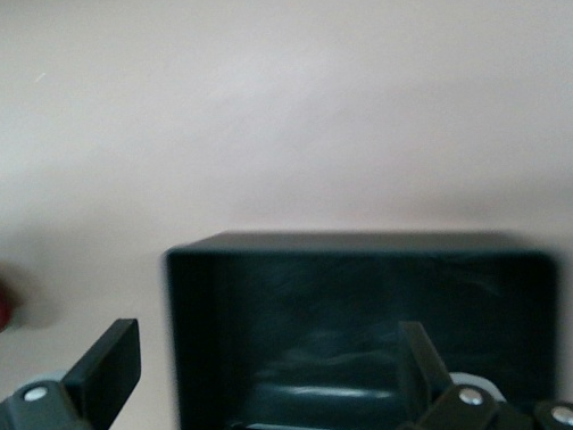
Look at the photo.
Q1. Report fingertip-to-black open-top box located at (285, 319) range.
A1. about 31.0 centimeters

